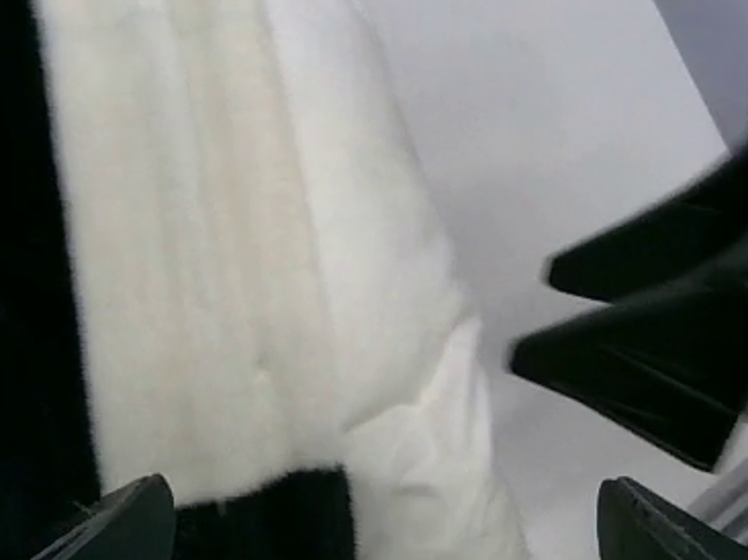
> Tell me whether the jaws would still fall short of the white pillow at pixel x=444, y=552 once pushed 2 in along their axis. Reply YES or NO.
NO
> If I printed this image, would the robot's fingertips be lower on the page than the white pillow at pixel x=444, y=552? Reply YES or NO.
NO
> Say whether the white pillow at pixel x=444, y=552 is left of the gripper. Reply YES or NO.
NO
